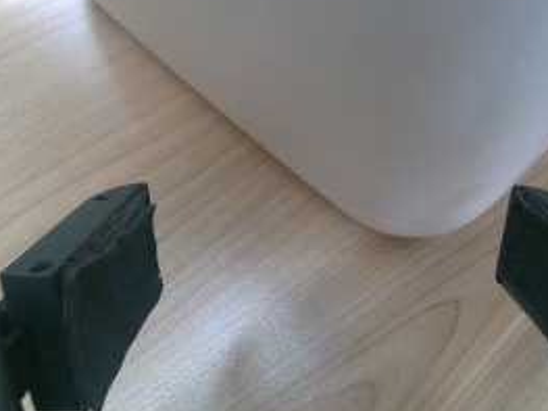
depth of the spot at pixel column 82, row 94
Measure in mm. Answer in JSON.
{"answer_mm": 201}

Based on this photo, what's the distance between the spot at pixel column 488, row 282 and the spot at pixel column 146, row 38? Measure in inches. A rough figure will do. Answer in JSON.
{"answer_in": 6}

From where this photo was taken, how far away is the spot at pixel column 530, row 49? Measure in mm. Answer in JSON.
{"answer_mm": 89}

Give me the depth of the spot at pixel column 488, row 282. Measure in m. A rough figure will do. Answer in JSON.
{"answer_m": 0.15}

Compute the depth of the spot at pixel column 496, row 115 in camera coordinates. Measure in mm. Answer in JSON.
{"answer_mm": 103}

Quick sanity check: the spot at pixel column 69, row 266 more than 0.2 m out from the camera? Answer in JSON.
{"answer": false}

